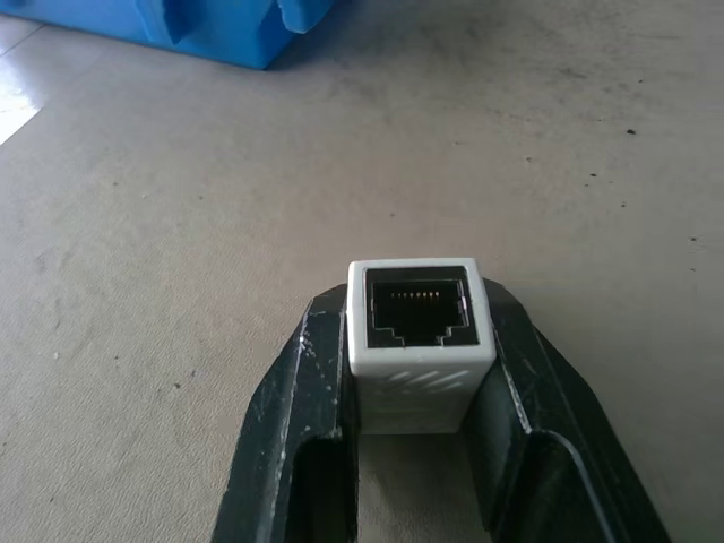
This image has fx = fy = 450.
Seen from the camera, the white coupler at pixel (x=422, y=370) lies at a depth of 65 mm.
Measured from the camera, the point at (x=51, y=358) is 96 mm away.
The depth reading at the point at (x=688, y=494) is 78 mm.
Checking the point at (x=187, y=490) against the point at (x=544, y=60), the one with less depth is the point at (x=187, y=490).
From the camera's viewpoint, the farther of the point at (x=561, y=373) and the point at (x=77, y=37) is the point at (x=77, y=37).
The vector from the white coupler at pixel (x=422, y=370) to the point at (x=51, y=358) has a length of 83 mm.
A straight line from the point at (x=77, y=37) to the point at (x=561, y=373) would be 215 mm long.
